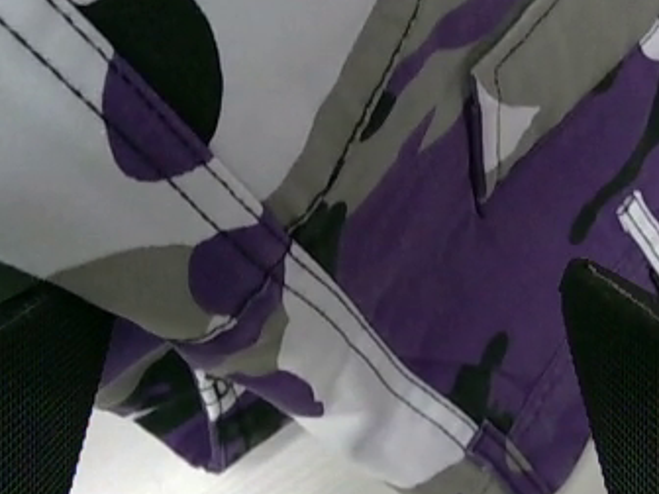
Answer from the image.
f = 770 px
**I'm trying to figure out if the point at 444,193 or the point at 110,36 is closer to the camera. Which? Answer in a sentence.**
Looking at the point at 444,193 and the point at 110,36, what sits nearer the lens is the point at 110,36.

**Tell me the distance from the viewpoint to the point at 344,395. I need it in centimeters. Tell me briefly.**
The camera is separated from the point at 344,395 by 19.2cm.

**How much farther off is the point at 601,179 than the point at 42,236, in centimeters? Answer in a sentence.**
From the viewpoint, the point at 601,179 is farther than the point at 42,236 by approximately 13.0cm.

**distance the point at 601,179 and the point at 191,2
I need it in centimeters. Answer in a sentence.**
In the real scene, the point at 601,179 and the point at 191,2 are separated by 17.1cm, point to point.

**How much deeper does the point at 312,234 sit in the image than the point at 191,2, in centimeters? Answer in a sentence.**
Relative to the point at 191,2, the point at 312,234 is further back by 4.4cm.

